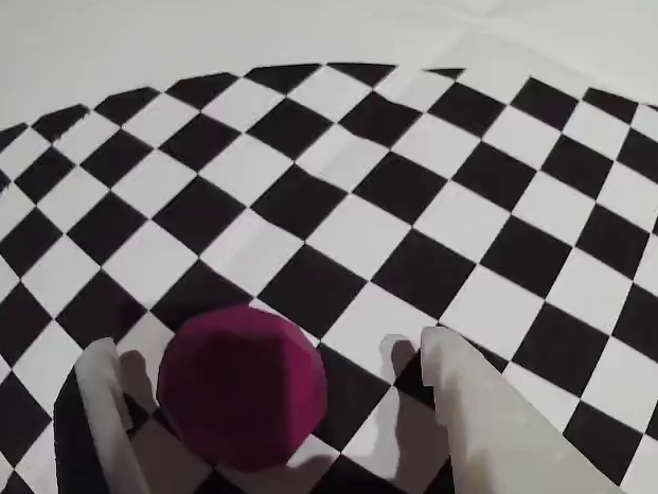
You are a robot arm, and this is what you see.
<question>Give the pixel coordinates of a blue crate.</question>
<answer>No blue crate in view, so I can't say.</answer>
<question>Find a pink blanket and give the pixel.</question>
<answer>I'd need a view that shows the pink blanket, and this one doesn't.</answer>
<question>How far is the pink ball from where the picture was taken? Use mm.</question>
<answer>Judging by eye, the pink ball is 99 millimeters from the camera.</answer>
